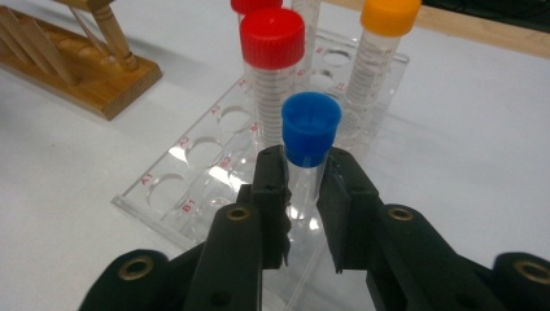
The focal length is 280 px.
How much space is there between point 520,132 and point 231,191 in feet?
0.786

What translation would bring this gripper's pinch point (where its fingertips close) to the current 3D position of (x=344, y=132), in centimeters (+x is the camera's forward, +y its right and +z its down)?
(2.8, 2.6, -1.8)

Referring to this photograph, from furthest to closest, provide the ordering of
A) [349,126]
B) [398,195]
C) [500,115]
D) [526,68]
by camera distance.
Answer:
[526,68] → [500,115] → [398,195] → [349,126]

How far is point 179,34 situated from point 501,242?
13.37 inches

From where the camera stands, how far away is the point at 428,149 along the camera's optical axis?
0.702ft

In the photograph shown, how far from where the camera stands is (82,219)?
18.4 centimetres

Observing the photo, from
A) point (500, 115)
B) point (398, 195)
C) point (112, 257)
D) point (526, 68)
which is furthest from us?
point (526, 68)

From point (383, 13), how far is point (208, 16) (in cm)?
28.2

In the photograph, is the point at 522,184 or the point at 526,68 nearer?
the point at 522,184

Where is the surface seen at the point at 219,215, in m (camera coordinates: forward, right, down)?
(0.069, -0.013, 0.015)

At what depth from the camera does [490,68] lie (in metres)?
0.271

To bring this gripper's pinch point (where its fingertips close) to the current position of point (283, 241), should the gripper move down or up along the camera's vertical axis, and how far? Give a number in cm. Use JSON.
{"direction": "down", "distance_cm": 1.8}

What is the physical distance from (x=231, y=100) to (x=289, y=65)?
0.064m

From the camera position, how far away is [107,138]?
0.740 ft

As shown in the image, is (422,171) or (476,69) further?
(476,69)

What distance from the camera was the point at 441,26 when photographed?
351 millimetres

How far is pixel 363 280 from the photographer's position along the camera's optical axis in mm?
160

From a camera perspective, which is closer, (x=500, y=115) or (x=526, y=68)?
(x=500, y=115)

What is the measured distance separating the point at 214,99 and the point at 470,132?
0.213 m

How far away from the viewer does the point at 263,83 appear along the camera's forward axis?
0.097 metres

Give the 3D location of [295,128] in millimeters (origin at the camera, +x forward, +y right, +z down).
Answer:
(63, 5, -6)

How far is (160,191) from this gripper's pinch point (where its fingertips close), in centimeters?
5.8

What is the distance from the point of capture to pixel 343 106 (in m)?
0.146

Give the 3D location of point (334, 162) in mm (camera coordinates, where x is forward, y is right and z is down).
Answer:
(89, 19, 2)

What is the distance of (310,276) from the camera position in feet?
0.530

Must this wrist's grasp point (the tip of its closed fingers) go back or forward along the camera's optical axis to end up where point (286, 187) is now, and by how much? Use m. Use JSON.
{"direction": "back", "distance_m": 0.028}
